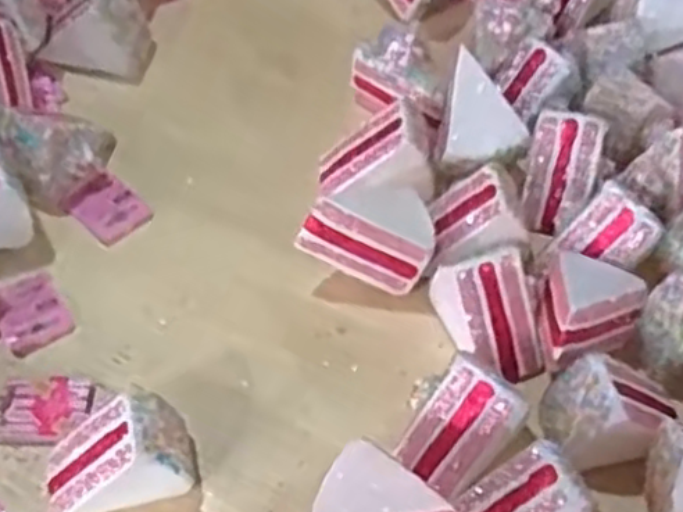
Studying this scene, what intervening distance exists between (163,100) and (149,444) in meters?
0.383

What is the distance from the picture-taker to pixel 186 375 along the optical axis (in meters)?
0.626

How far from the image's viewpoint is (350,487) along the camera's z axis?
50.6 cm

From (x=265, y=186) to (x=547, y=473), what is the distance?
35.1 cm

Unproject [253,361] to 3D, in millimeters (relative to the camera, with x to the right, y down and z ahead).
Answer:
(-62, 76, 631)

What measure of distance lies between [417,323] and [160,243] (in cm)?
21.1

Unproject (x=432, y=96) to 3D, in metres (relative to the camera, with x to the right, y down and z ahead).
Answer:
(0.074, -0.126, 0.748)

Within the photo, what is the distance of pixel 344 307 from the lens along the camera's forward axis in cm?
66.6

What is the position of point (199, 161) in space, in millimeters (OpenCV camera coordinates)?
(-117, -75, 760)

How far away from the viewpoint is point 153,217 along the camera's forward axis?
0.720 metres

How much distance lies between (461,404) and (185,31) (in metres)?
0.490

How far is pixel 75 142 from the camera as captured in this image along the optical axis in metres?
0.715

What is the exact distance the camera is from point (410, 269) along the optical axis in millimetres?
637

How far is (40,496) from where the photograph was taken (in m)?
0.570

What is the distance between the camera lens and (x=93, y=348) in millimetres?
638

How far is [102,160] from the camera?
0.743m

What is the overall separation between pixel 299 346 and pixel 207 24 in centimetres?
38.1
